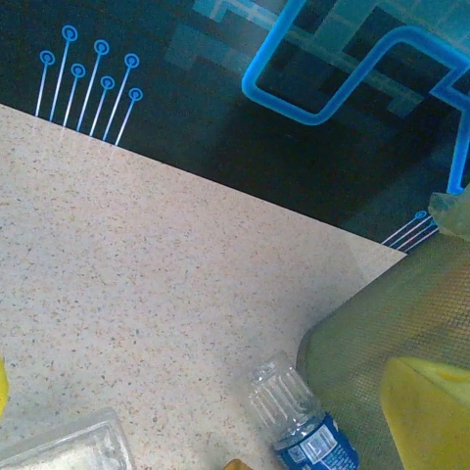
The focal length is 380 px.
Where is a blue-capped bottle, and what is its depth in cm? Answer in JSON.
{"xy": [307, 441], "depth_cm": 33.3}
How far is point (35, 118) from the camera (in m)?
0.500
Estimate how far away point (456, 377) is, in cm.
7.7
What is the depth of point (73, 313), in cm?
36.9
